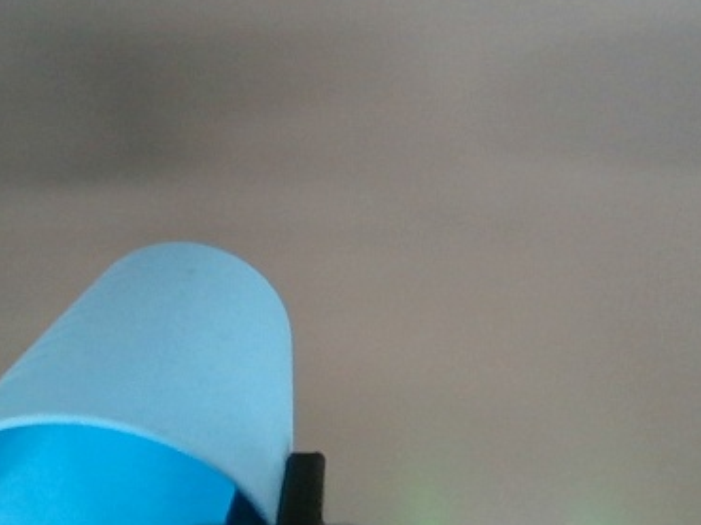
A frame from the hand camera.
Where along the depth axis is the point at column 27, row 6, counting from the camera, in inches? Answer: 12.7 inches
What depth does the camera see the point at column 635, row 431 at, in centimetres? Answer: 47.6 centimetres
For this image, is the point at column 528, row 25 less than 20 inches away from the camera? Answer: Yes
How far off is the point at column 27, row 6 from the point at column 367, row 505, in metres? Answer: 0.422 metres
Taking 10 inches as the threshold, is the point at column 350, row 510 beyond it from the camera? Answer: Yes
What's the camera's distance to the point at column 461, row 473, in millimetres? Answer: 528 millimetres
